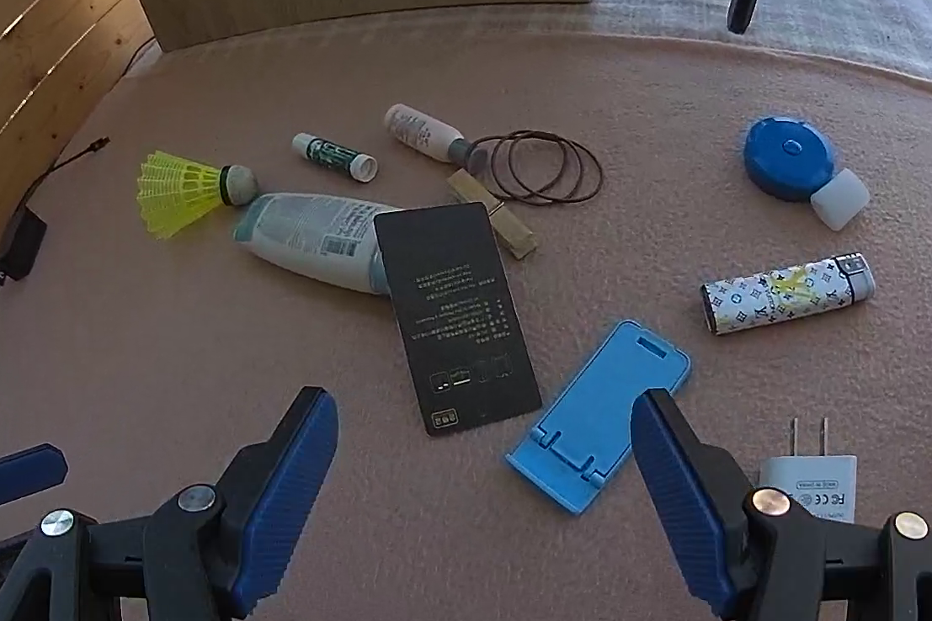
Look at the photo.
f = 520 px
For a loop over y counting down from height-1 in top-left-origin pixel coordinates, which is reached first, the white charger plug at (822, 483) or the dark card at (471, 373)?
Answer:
The white charger plug.
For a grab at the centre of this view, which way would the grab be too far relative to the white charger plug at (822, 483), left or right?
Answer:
Left.
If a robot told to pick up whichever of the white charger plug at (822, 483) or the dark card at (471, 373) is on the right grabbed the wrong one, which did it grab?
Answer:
The dark card.
